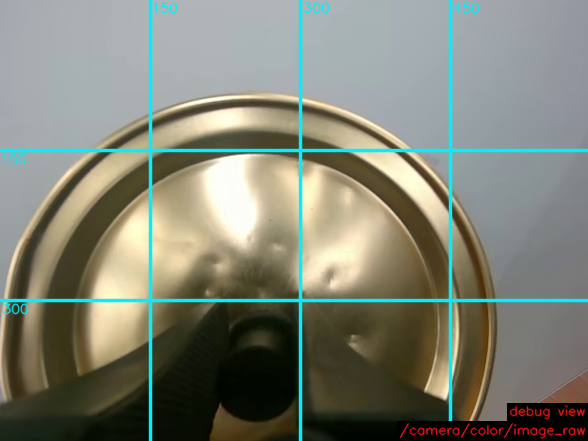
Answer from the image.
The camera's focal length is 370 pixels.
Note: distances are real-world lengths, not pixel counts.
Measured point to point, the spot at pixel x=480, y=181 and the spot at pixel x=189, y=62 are thirty centimetres apart.
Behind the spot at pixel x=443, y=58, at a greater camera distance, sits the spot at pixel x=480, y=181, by five centimetres.
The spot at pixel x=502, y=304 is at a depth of forty-five centimetres.
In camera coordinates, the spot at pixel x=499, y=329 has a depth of forty-seven centimetres.
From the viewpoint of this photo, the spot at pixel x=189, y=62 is twenty-eight centimetres away.
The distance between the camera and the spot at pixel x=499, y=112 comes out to thirty-five centimetres.
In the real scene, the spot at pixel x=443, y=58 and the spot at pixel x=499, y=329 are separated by thirty-five centimetres, point to point.
